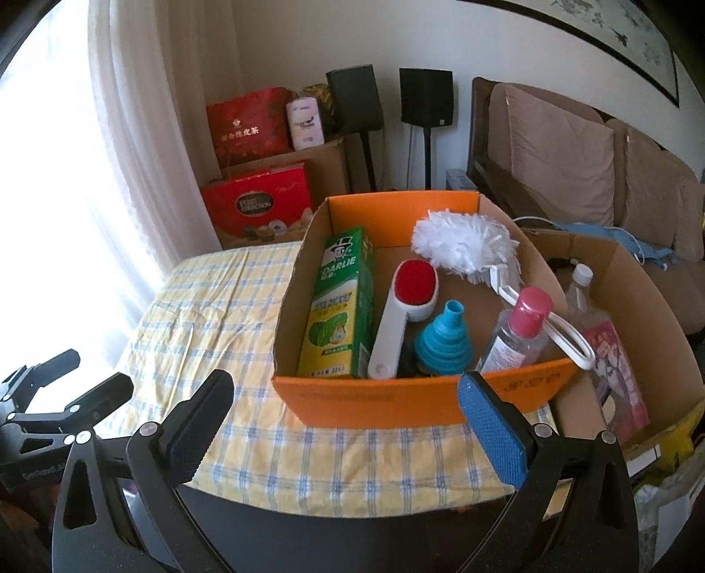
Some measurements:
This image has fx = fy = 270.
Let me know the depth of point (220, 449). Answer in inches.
8.7 inches

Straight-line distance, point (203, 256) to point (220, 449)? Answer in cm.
39.7 centimeters

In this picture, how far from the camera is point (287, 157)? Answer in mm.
704 millimeters

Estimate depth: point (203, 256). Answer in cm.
49.9 centimeters

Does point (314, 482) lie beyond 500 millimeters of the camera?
No

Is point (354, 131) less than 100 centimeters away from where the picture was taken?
Yes

